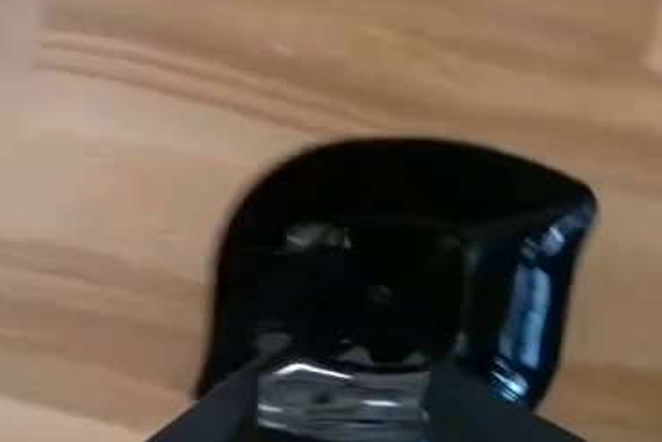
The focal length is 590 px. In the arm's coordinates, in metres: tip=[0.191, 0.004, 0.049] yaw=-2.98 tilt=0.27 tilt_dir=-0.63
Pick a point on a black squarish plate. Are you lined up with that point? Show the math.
Black squarish plate: at (404, 276)
Where the gripper would land: (373, 330)
Gap right in the picture ~ 0.007 m
Gap up in the picture ~ 0.014 m
Picture right, in the arm's axes = (cos(yaw), sin(yaw)) = (cos(-2.98), sin(-2.98)) = (-0.987, -0.161)
Picture up, in the arm's axes = (-sin(yaw), cos(yaw)) = (0.161, -0.987)
Move = gap right * picture right + gap up * picture up = 0.007 * (-0.987, -0.161) + 0.014 * (0.161, -0.987) = (-0.005, -0.015) m
Target = tip + move = (0.191, 0.004) + (-0.005, -0.015) = (0.186, -0.011) m
Length of the move = sqrt((-0.005)**2 + (-0.015)**2) = 0.016 m
Lined up (within 0.02 m)? 0.016 < 0.02, so yes
